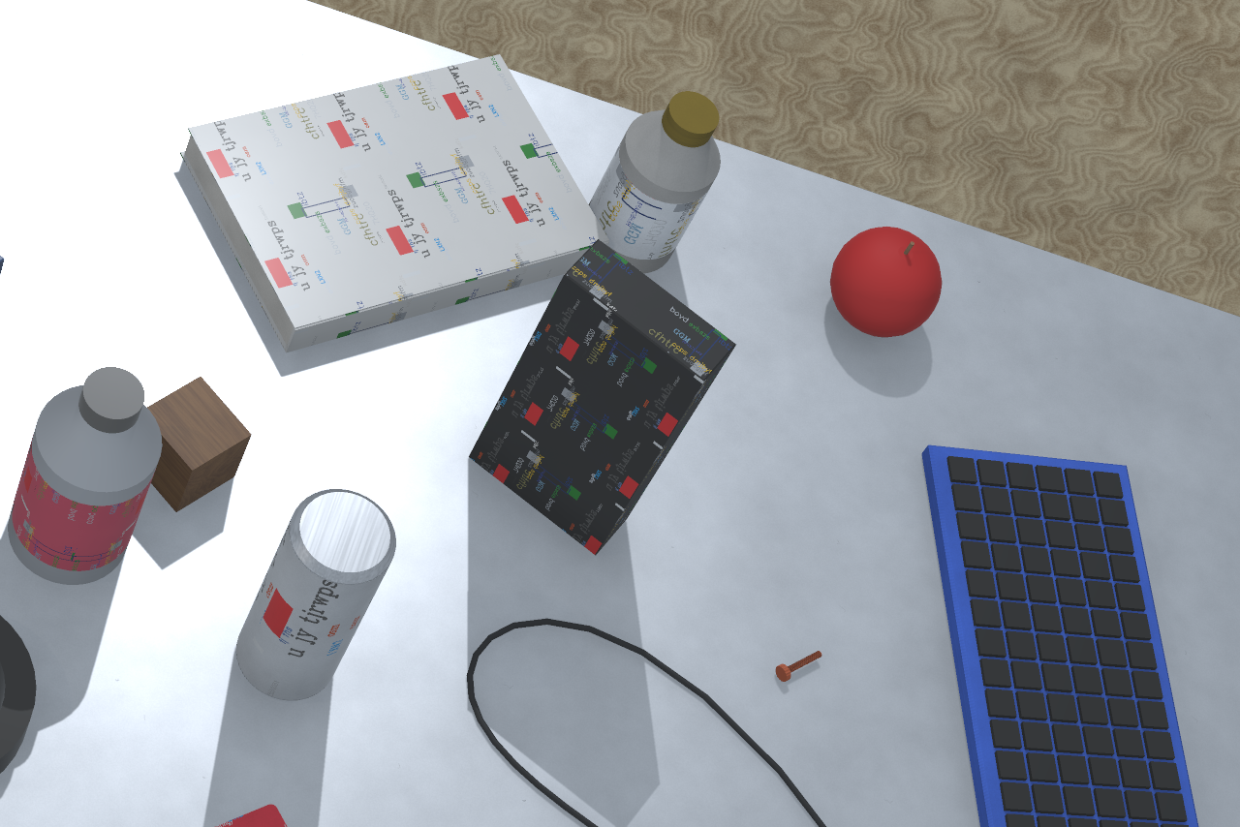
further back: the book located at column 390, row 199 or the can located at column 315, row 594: the book
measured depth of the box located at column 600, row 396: 1.54 m
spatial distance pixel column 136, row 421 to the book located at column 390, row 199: 0.30 m
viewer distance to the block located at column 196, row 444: 1.54 m
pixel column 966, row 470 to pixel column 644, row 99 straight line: 0.61 m
